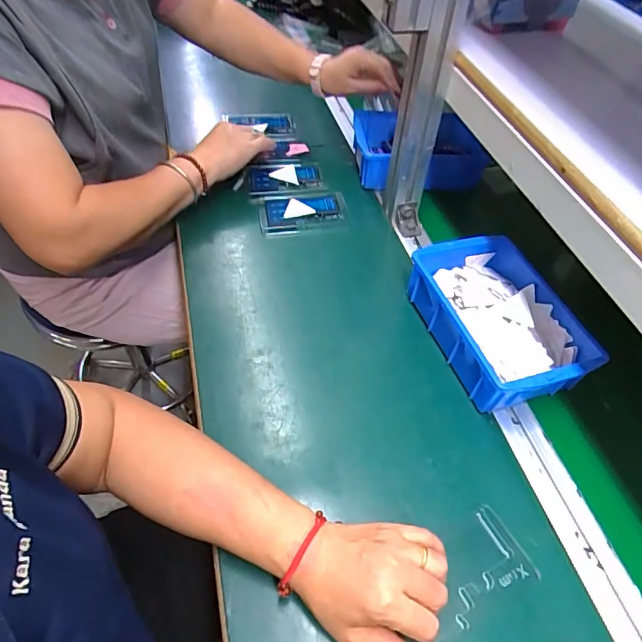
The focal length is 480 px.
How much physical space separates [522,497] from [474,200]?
1.571 ft

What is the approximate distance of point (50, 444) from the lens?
1.058ft

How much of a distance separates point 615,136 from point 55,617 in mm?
813

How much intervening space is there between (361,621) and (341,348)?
0.900 feet

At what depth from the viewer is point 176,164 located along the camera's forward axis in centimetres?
64.0

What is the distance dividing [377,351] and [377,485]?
0.15 m

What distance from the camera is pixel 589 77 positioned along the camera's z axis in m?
0.63

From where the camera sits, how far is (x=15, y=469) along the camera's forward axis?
0.28 metres

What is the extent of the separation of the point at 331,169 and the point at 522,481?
1.778 feet

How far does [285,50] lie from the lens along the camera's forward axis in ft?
2.38

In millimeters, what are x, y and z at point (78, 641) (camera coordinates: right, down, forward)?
(-133, 176, 264)

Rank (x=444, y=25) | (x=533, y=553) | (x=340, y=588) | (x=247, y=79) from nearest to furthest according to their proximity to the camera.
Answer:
(x=340, y=588) → (x=533, y=553) → (x=444, y=25) → (x=247, y=79)

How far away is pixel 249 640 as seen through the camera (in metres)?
0.37

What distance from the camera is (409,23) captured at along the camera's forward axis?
0.48 meters

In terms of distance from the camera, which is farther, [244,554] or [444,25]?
[444,25]

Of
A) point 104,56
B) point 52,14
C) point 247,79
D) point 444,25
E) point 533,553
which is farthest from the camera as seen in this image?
point 247,79

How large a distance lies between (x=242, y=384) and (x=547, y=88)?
0.55 metres

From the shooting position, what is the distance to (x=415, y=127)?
22.99 inches

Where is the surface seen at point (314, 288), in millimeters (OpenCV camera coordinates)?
(-8, -40, 595)

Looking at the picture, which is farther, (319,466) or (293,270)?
(293,270)

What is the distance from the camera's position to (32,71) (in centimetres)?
49.1

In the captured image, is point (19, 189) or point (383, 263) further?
point (383, 263)

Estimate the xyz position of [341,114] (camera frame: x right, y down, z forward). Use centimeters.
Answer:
(3.7, -37.2, 86.8)
